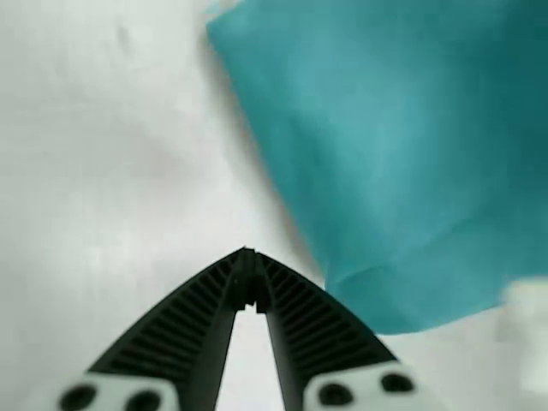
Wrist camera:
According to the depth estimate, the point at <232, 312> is 112 millimeters from the camera.
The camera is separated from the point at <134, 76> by 154 millimeters.
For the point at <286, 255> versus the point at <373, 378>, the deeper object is the point at <286, 255>.
